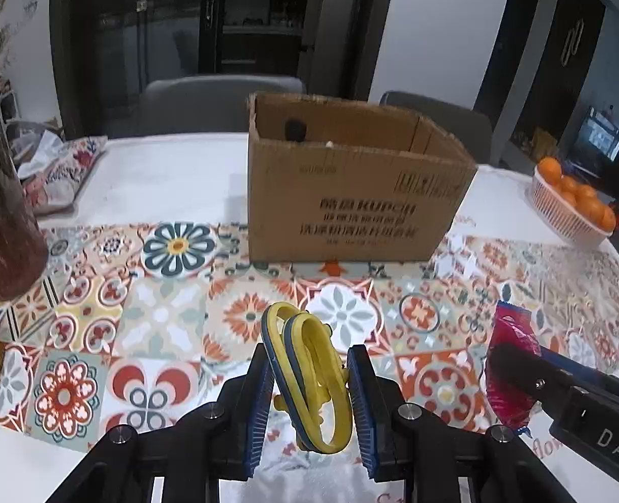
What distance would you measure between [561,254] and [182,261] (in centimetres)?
66.7

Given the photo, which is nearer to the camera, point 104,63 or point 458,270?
point 458,270

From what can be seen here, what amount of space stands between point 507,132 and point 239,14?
2.958 metres

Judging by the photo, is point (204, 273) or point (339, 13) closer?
point (204, 273)

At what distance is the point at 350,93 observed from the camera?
53.60 inches

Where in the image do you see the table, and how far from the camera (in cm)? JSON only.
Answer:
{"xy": [173, 174], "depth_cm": 46.4}

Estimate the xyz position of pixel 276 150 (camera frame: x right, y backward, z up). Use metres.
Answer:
(-0.028, -0.248, 0.084)

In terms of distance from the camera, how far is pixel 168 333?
0.269 m

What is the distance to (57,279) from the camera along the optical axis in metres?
0.287

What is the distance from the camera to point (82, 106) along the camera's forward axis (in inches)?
47.69

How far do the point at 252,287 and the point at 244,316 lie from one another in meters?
0.037

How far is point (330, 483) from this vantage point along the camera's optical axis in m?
0.192

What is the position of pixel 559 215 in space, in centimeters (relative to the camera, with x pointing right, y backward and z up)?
(53.9, -51.1, 9.1)

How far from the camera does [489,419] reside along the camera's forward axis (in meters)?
0.239

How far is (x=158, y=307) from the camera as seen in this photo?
0.288 m

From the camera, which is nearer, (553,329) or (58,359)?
(58,359)

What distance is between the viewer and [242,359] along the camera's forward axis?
26.3cm

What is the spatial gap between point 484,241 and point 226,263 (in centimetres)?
39.4
